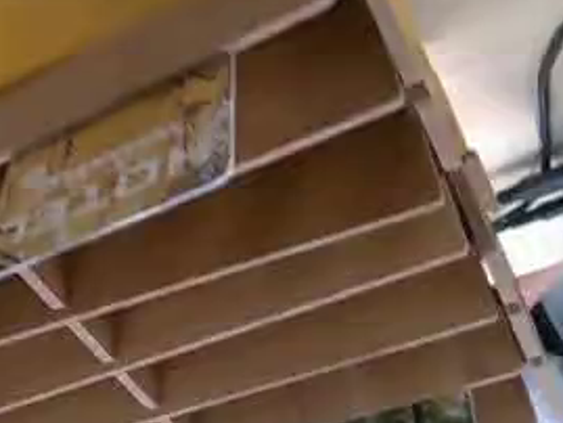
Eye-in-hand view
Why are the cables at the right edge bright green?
They're black, not green.
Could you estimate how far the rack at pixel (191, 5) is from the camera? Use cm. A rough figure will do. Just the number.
19
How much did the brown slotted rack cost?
The photo can't tell me what the rack cost.
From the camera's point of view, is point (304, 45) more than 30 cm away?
no
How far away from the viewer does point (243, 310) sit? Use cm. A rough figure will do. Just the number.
24
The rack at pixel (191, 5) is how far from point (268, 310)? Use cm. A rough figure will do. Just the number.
9
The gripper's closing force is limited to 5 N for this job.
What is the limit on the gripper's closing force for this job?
The closing force is limited to 5 N.
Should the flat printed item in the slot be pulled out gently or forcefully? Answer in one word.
Gently
